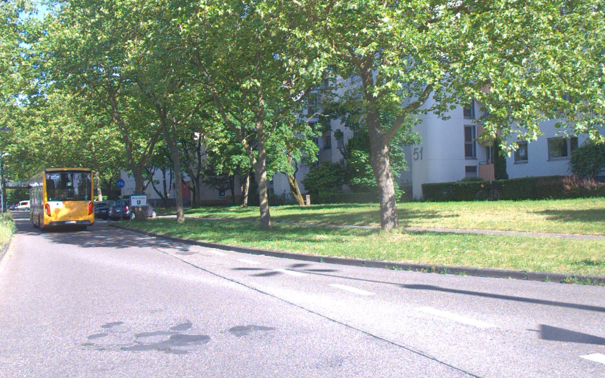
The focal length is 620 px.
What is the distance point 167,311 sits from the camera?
341 inches

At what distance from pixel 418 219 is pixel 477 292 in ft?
56.3

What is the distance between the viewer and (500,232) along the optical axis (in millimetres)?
19558

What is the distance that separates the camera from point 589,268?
11.2 m

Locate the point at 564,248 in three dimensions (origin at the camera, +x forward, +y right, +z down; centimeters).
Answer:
(1474, 621, 133)

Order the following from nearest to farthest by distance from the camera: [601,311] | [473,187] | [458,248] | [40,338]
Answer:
[40,338], [601,311], [458,248], [473,187]

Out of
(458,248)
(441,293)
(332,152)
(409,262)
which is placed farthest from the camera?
(332,152)

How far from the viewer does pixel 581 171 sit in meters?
34.7

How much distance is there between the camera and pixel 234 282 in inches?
456

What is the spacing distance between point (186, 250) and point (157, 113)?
21342mm

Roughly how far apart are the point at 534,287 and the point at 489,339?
4131mm

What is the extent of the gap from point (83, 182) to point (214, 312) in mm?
26121

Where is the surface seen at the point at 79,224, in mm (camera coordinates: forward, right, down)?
(32875, -11811, 1792)

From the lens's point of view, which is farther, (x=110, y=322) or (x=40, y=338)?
(x=110, y=322)

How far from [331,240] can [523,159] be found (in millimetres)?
26699

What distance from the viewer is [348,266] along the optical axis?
1389 cm

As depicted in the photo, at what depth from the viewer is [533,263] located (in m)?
12.0

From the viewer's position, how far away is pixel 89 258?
17511 millimetres

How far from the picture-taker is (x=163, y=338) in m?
7.02

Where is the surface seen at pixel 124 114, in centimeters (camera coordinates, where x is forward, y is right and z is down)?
(3911, -1121, -450)

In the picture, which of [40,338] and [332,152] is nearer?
[40,338]

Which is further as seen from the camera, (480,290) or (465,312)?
(480,290)

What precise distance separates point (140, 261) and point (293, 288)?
696cm
